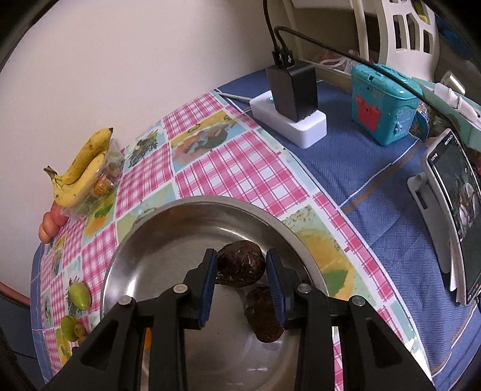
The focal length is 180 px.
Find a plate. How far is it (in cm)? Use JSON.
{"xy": [167, 243], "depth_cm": 19.3}
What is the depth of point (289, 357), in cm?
10.6
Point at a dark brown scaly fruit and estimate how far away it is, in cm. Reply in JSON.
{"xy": [241, 263], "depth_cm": 11.8}
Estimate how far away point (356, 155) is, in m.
0.174
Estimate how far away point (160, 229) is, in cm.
18.9
